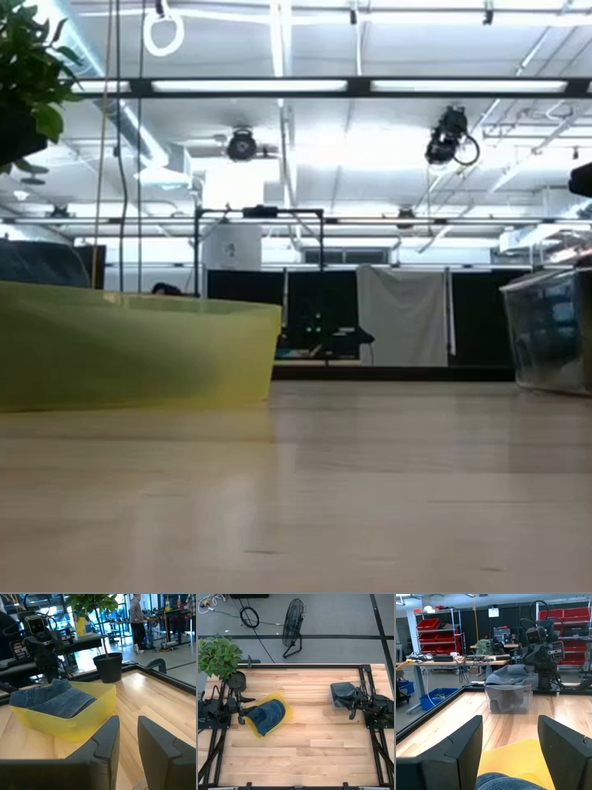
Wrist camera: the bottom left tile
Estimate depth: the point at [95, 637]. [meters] Roughly 1.053 meters
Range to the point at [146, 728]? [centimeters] Roughly 8.3 centimeters
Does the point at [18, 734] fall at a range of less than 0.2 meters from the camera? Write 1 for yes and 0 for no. 0
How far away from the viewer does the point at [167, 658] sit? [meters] Roughly 3.851 meters
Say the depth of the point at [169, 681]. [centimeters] Roughly 58.3 centimeters
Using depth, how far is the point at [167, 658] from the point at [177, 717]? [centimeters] Roughly 381.0 centimeters
